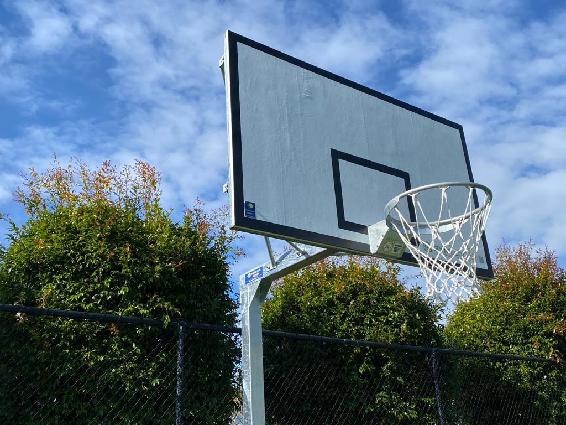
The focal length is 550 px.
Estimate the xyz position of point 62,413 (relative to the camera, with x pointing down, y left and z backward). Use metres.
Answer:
(1.57, 1.72, -4.30)

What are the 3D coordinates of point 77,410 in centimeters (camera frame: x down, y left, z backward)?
(155, 162, -433)

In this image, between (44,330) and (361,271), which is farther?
(361,271)

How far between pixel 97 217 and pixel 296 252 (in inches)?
73.3

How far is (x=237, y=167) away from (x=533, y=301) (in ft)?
19.9

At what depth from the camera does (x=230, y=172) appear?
475 cm

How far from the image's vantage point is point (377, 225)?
535 centimetres

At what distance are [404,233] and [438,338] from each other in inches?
95.4

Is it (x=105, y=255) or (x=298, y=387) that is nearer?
(x=105, y=255)

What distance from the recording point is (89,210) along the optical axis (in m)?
5.18

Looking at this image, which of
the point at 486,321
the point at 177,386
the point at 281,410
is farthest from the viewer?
the point at 486,321

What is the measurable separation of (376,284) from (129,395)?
3531 mm

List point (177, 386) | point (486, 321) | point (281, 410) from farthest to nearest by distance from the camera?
1. point (486, 321)
2. point (281, 410)
3. point (177, 386)

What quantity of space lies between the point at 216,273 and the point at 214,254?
0.64ft

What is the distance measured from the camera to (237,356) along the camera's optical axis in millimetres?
5266

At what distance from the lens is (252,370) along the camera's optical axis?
4.70 metres

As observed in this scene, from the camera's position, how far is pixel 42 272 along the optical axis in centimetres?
484

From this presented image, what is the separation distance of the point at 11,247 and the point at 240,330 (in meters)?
2.19

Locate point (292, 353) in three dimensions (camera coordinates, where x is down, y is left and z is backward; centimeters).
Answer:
(163, -11, -637)

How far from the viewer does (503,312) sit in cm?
865

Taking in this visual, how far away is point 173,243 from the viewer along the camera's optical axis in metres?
5.19

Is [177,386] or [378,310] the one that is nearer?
[177,386]

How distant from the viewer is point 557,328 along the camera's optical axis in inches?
328
